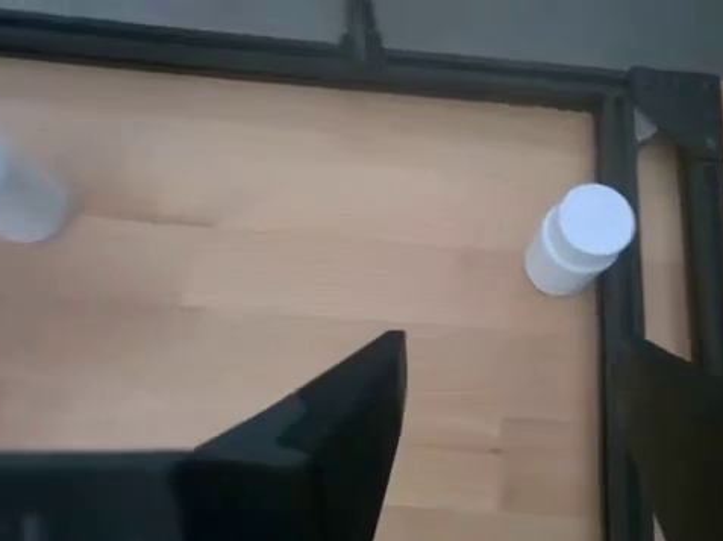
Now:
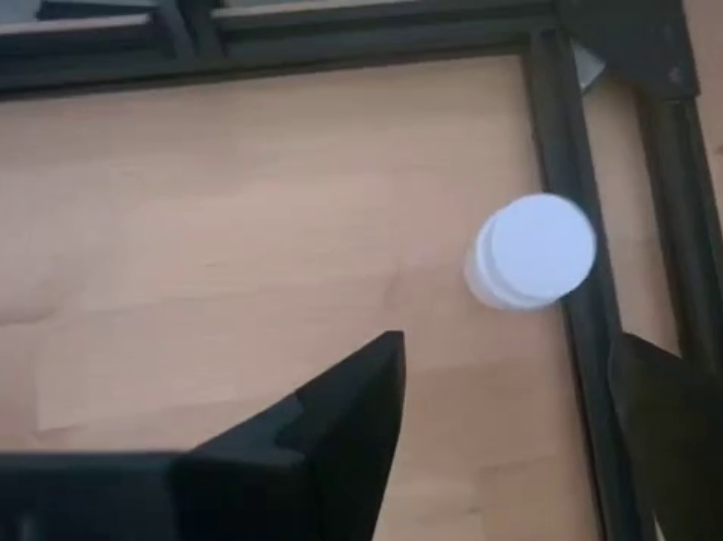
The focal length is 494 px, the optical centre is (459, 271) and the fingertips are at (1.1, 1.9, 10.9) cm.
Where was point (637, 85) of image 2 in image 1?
[679, 145]
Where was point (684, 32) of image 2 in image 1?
[721, 114]
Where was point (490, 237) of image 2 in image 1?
[557, 215]
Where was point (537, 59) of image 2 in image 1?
[607, 115]
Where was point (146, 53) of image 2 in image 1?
[326, 60]
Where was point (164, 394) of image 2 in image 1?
[278, 300]
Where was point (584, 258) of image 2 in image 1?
[625, 233]
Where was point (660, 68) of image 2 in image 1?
[699, 136]
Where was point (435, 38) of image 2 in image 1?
[534, 88]
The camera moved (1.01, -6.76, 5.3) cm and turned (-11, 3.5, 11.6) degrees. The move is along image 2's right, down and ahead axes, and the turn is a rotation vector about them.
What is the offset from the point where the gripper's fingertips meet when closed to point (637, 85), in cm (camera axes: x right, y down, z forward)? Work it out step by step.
In image 1: (679, 145)
Lens distortion: small
Corrected for the turn = (679, 145) rotated by (11, -3.5, -11.6) degrees = (619, 0)
Parallax in y = 0 − 85 = -85 px
Pixels from centre = 0 − 271 = -271 px
Depth = (focal length × move down − pixels from centre × move ahead) / parallax = (494 × (-6.76) − (-271) × 5.3) / (-85) = (-3339.44 − (-1436.3)) / (-85) = -1903.14 / (-85) = 22.4 cm
Right of the camera = (x − centre x) × depth / focal length = (637 − 459) × 22.4 / 494 = 8.1 cm
Down from the camera = (y − centre y) × depth / focal length = (85 − 271) × 22.4 / 494 = -8.4 cm
Offset = (right, down, depth) − fingertips = (8.1, -8.4, 22.4) − (1.1, 1.9, 10.9) = (7.0, -10.3, 11.5) cm
Would the fingertips close on that exact spot? no
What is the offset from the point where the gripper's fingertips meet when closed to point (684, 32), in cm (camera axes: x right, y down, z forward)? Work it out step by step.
In image 1: (721, 114)
Lens distortion: small
Corrected for the turn = (721, 114) rotated by (11, -3.5, -11.6) degrees = (657, -43)
Parallax in y = -43 − 32 = -75 px
Pixels from centre = -43 − 271 = -314 px
Depth = (focal length × move down − pixels from centre × move ahead) / parallax = (494 × (-6.76) − (-314) × 5.3) / (-75) = (-3339.44 − (-1664.2)) / (-75) = -1675.24 / (-75) = 22.3 cm
Right of the camera ≈ 10.3 cm
Down from the camera ≈ -11.0 cm
Offset = (right, down, depth) − fingertips = (10.3, -11.0, 22.3) − (1.1, 1.9, 10.9) = (9.2, -12.9, 11.4) cm
Would the fingertips close on that exact spot? no
